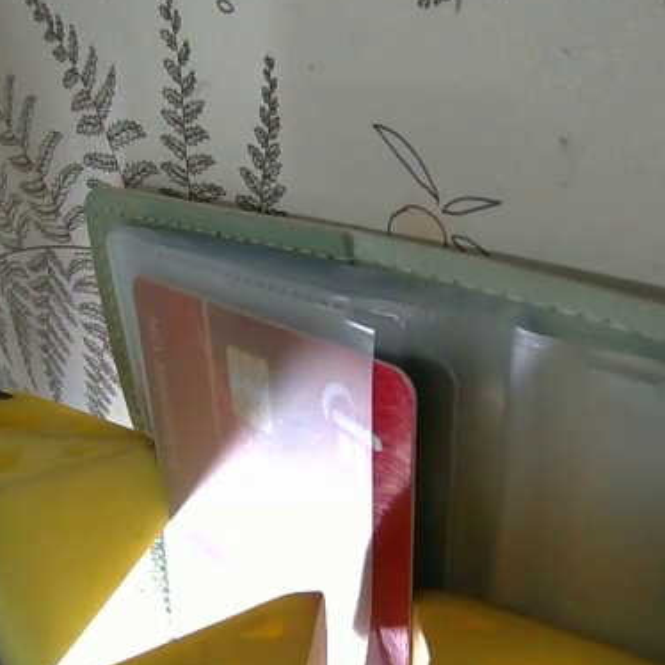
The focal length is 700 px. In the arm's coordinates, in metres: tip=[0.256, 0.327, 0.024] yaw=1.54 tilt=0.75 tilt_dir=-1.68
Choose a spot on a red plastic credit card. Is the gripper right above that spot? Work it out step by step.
Red plastic credit card: pixel (395, 448)
Spot straight below the gripper: (370, 621)
Error right in the image: about 0.004 m
Error up in the image: about 0.028 m
Image right, in the arm's axes = (cos(yaw), sin(yaw)) = (cos(1.54), sin(1.54)) = (0.031, 1.000)
Image up, in the arm's axes = (-sin(yaw), cos(yaw)) = (-1.000, 0.031)
Move = error right * image right + error up * image up = 0.004 * (0.031, 1.000) + 0.028 * (-1.000, 0.031) = (-0.028, 0.005) m
Goal = tip + move = (0.256, 0.327) + (-0.028, 0.005) = (0.228, 0.332) m
Distance to move = sqrt((-0.028)^2 + 0.005^2) = 0.028 m
Lined up (within 0.02 m)? 0.028 >= 0.02, so no
